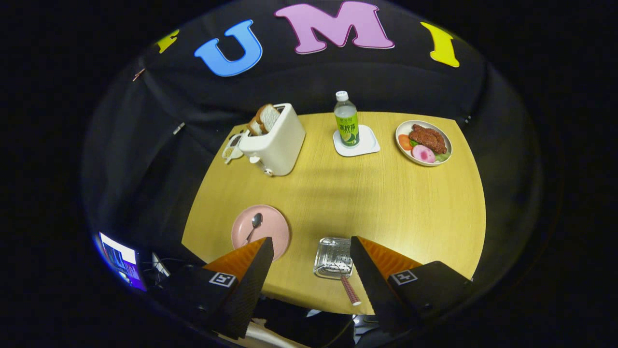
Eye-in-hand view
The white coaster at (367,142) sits 49 centimeters from the camera.
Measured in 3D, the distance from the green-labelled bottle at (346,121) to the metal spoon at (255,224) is 42 centimeters.
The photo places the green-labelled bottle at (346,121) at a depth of 39 centimeters.
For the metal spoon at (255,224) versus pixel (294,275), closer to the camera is pixel (294,275).
